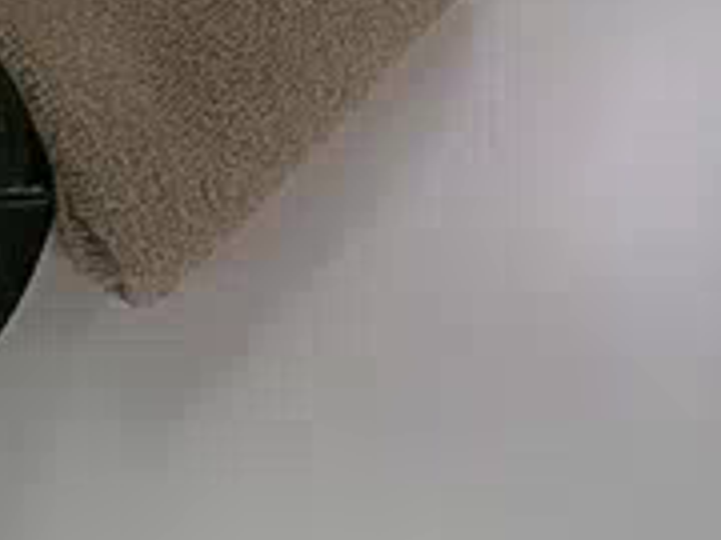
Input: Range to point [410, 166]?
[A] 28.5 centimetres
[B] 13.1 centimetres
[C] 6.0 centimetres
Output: A
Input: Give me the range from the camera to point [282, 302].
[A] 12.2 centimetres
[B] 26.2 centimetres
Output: B
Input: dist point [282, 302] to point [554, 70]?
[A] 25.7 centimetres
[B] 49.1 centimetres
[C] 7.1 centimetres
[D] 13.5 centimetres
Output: D
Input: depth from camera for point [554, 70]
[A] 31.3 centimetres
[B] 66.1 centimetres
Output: A
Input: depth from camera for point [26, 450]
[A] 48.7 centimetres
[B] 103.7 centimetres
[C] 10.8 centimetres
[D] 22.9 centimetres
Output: D
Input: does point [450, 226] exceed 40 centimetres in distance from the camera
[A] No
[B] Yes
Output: A
